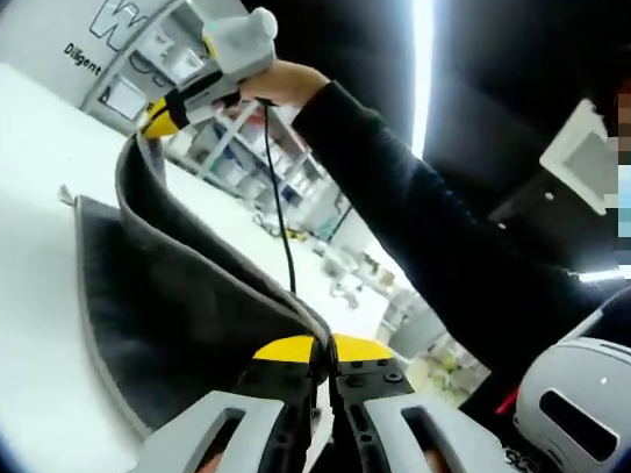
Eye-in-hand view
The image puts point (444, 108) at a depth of 2.4 m.
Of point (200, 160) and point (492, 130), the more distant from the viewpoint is point (200, 160).
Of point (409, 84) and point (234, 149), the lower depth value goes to point (409, 84).
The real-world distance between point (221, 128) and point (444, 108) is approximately 2.8 m.
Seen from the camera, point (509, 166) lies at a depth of 2.3 m.
